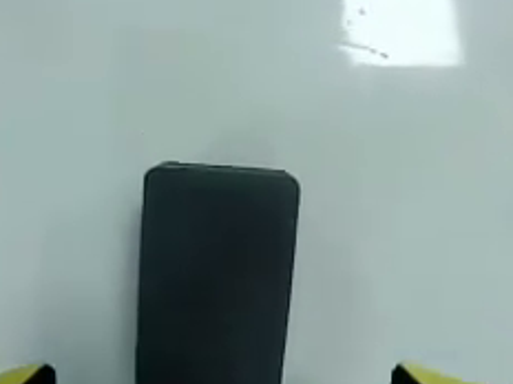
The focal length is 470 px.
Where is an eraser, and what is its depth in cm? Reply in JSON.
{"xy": [220, 318], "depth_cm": 13.6}
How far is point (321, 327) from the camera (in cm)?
17.4
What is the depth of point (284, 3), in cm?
17.2
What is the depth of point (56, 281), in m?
0.18
